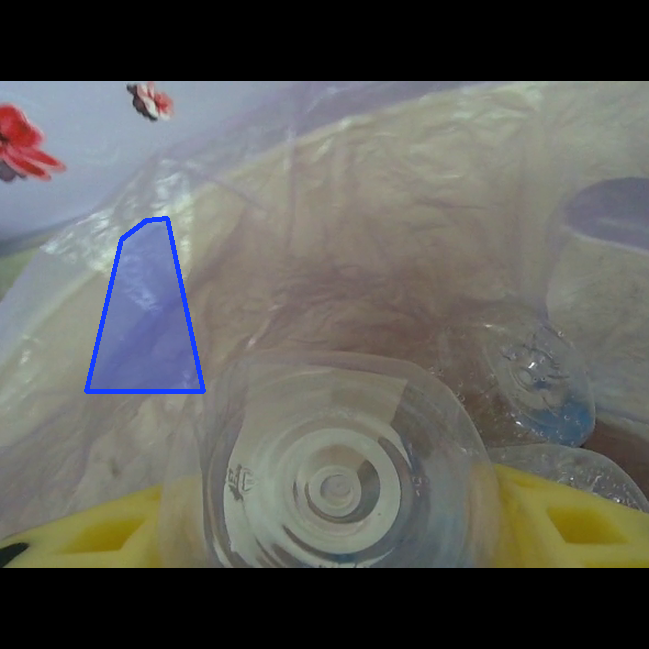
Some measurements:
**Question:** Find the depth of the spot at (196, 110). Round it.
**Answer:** 0.44 m

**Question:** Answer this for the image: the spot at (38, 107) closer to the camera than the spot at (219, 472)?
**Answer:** No

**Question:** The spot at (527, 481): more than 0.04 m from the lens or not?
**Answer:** Yes

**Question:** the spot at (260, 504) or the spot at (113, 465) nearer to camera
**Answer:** The spot at (260, 504)

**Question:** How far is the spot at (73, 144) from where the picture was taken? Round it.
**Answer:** 0.45 m

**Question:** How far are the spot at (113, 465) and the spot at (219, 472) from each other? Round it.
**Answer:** 0.07 m

